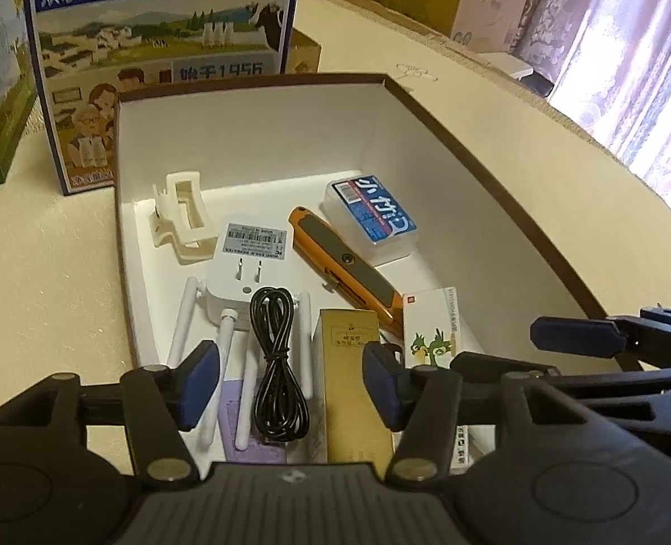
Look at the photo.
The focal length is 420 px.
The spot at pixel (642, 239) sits 51.5 cm from the camera.
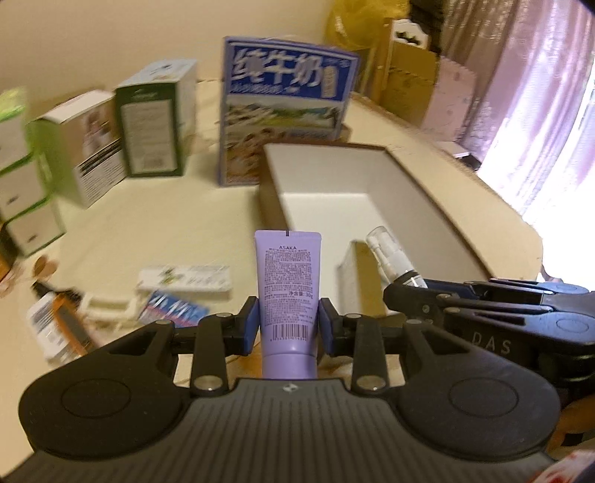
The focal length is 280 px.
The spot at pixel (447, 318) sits 11.6 cm from the camera.
